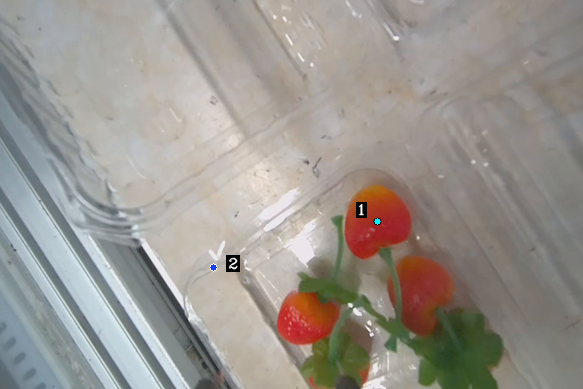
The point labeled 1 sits 12.2 centimetres from the camera.
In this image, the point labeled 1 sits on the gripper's right.
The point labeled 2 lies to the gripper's left.
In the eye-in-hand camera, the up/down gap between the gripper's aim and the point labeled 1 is 2.2 centimetres up.
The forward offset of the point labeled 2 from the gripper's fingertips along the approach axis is 7.0 centimetres.
